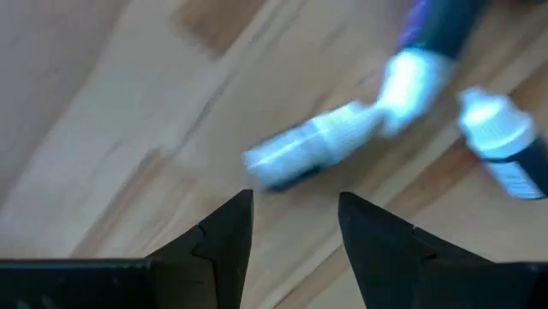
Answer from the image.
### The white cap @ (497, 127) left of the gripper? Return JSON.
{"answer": false}

